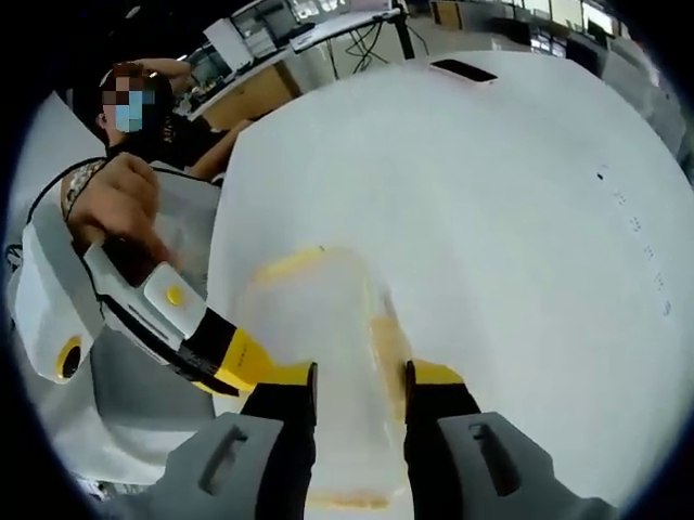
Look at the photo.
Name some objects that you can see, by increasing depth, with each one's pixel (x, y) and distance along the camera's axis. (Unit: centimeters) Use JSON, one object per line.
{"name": "clear plastic container", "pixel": [325, 308], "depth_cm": 21.9}
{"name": "wooden cabinet", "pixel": [272, 87], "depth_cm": 129.7}

